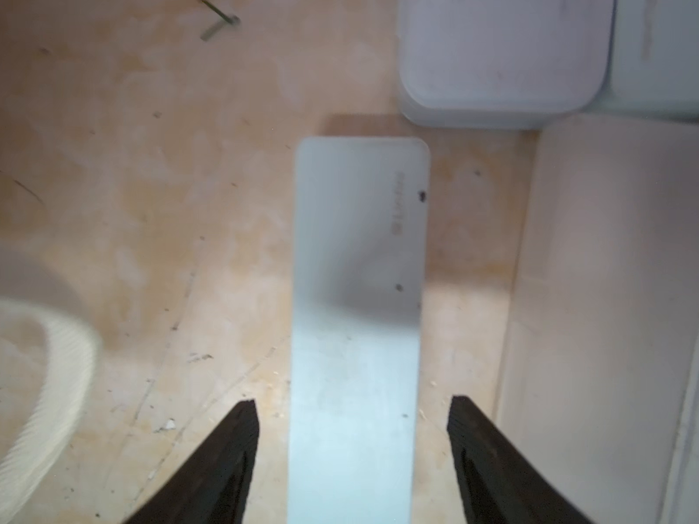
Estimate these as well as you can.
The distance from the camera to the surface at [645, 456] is 5.3 in.
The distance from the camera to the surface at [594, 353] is 5.3 in.
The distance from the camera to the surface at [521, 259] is 6.0 in.
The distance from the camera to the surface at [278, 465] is 6.9 in.
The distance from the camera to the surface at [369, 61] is 6.1 in.
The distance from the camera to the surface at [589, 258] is 5.2 in.
